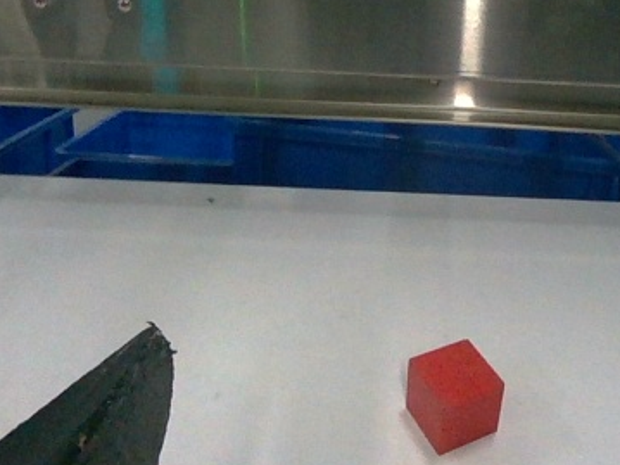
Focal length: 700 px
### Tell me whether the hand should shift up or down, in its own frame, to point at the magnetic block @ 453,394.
Down.

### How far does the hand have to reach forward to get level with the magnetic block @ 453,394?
Approximately 15.9 centimeters.

